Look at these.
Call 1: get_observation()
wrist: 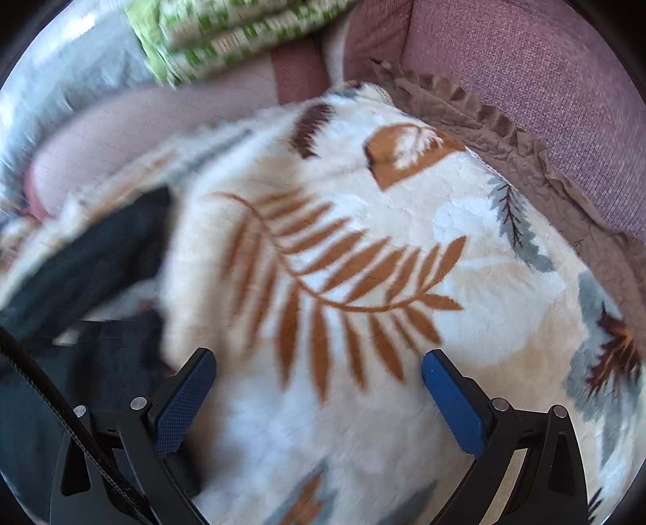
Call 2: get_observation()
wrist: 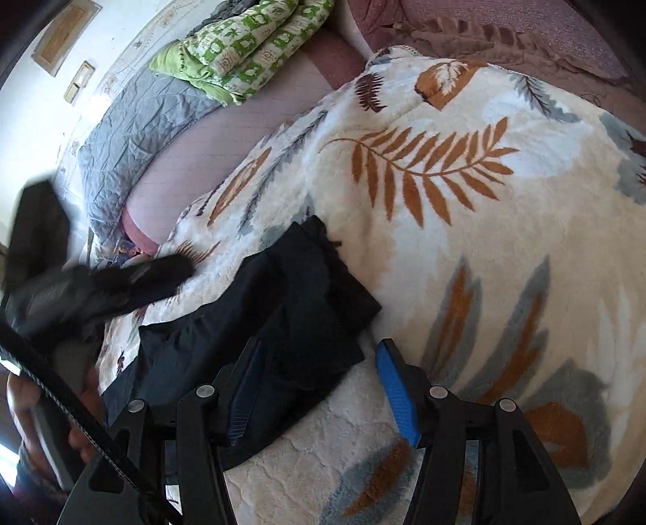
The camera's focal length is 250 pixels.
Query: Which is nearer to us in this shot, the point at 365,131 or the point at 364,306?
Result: the point at 364,306
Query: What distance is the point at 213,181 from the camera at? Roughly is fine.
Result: 523 mm
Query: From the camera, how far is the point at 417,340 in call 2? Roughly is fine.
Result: 111 mm
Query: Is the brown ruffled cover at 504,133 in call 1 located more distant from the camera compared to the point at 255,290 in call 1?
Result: yes
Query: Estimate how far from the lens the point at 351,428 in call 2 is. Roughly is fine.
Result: 106 mm
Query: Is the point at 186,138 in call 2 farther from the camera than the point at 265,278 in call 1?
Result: yes
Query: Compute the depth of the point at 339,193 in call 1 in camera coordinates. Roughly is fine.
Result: 183 mm
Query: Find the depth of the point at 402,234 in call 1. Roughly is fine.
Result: 154 mm
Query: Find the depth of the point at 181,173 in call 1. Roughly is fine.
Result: 227 mm
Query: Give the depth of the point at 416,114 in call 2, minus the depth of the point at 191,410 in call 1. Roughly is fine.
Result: 129 mm
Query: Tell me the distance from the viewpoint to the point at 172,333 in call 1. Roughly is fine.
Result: 108 mm
